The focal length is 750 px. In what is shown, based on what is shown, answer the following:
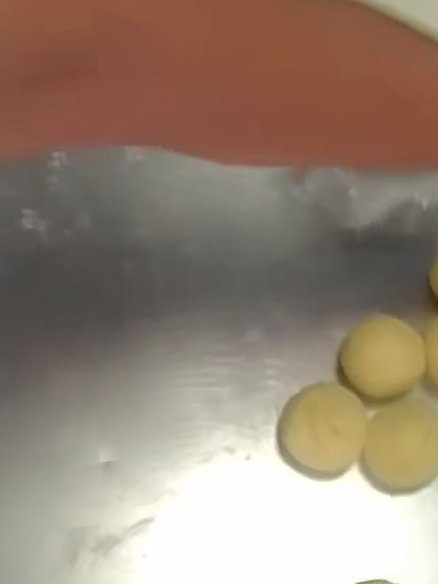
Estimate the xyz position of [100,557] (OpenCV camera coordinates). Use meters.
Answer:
(-0.065, 0.146, 0.400)

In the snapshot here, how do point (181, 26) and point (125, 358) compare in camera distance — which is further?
point (125, 358)

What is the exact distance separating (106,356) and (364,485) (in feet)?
0.557

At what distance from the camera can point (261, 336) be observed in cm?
45.9

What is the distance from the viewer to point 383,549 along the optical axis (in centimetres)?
40.3

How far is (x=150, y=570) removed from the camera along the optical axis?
39.8 cm

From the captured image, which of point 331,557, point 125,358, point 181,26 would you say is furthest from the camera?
point 125,358

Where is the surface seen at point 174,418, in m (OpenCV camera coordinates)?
(-0.026, 0.075, 0.433)

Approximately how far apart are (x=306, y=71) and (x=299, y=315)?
0.650 ft

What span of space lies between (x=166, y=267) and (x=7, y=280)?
0.328ft

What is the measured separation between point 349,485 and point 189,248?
0.591 ft

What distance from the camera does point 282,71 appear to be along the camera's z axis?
29.1 cm

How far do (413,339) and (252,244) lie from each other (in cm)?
12.2

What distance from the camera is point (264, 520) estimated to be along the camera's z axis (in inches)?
16.13

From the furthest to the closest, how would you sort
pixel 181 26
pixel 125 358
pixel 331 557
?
pixel 125 358
pixel 331 557
pixel 181 26

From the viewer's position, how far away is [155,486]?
0.417 metres

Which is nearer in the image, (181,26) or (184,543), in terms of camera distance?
(181,26)

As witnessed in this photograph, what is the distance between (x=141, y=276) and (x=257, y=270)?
7.4 cm

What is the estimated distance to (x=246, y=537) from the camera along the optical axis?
0.406 m

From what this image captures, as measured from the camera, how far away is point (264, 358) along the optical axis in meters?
0.451

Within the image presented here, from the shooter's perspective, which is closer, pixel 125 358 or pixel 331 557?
pixel 331 557

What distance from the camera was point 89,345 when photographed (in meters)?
0.458

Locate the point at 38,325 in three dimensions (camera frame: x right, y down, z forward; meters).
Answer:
(-0.112, 0.022, 0.463)
